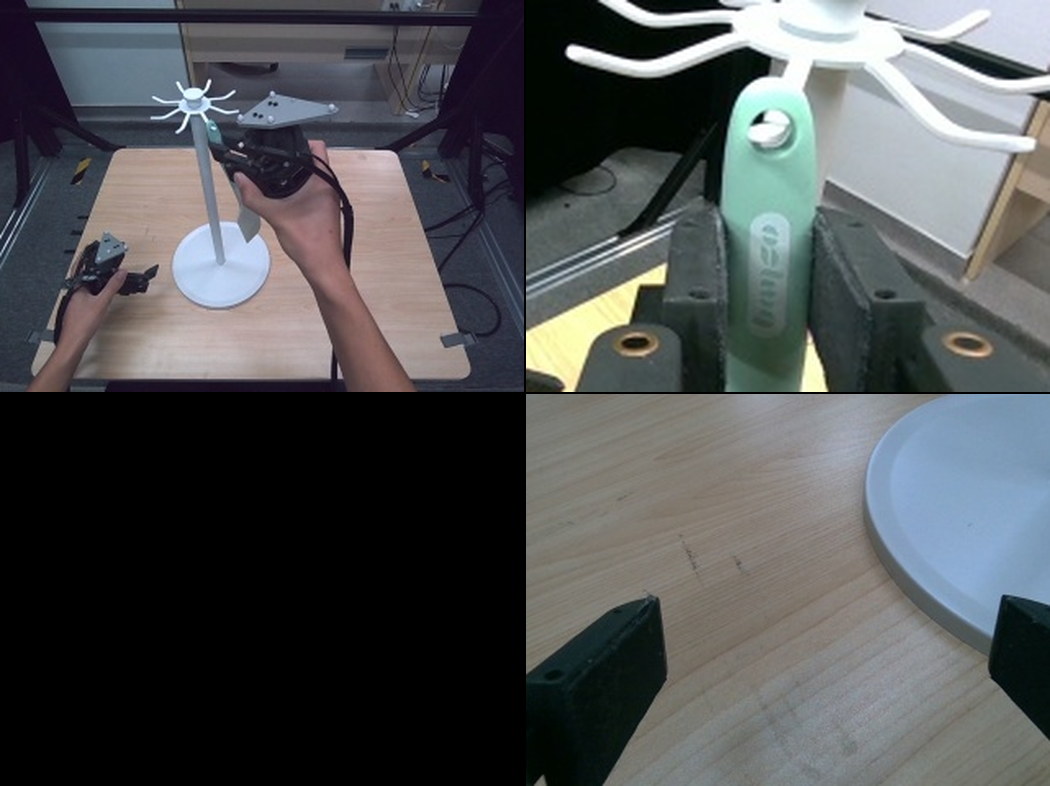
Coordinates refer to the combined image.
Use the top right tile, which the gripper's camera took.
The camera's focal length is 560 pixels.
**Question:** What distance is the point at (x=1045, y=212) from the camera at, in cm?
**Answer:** Somewhere near 194.2 cm.

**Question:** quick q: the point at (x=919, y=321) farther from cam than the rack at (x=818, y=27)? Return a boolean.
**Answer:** false

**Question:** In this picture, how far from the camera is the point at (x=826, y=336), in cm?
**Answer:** It's roughly 9.5 cm from the lens.

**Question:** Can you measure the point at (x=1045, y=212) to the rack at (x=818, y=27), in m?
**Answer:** Estimated: 1.993 m.

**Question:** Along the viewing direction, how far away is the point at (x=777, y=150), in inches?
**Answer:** Roughly 3.8 in.

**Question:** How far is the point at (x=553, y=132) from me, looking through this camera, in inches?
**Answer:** It's 58.7 in away.

